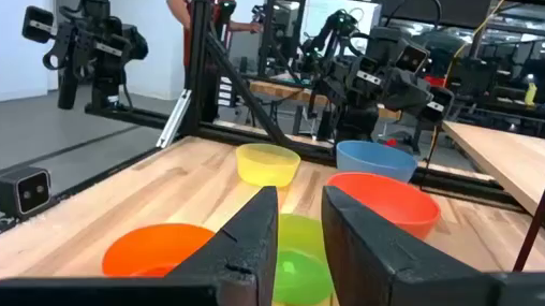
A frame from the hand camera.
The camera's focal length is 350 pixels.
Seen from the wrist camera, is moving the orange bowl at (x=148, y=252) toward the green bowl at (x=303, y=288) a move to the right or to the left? right
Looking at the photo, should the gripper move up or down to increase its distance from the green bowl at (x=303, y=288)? up
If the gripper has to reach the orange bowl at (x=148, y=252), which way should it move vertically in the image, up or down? down
